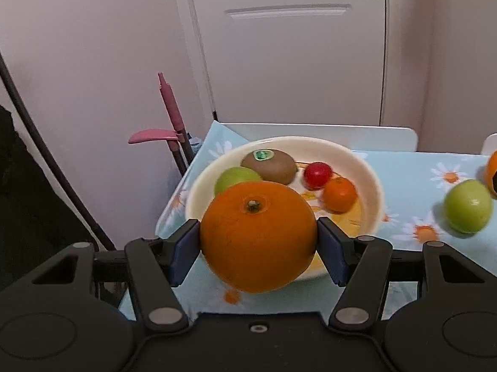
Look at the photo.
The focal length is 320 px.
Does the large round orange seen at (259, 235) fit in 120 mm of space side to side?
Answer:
Yep.
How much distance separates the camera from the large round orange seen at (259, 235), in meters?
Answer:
0.125 m.
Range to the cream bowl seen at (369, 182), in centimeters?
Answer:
31.9 cm.
